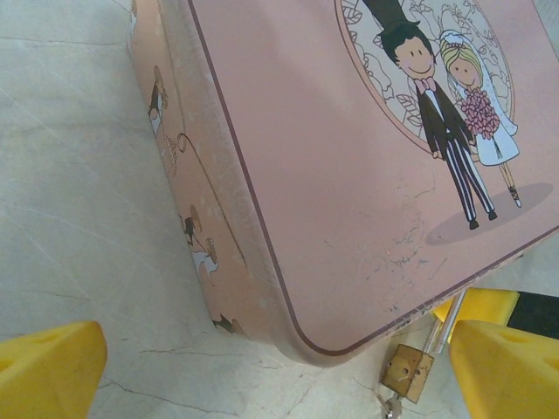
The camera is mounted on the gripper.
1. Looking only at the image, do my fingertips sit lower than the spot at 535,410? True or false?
False.
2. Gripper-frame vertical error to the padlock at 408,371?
For the arm to point straight at the padlock at 408,371, its up/down shift in the gripper's frame is 9.6 centimetres down.
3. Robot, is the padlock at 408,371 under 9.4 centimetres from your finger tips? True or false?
false
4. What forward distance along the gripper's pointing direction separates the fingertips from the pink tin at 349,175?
4.5 centimetres more.
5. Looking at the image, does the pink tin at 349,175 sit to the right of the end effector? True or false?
true
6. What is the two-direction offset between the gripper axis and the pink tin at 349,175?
Move the gripper 2.5 centimetres to the right and 3.1 centimetres up.
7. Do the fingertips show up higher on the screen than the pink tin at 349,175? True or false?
False.
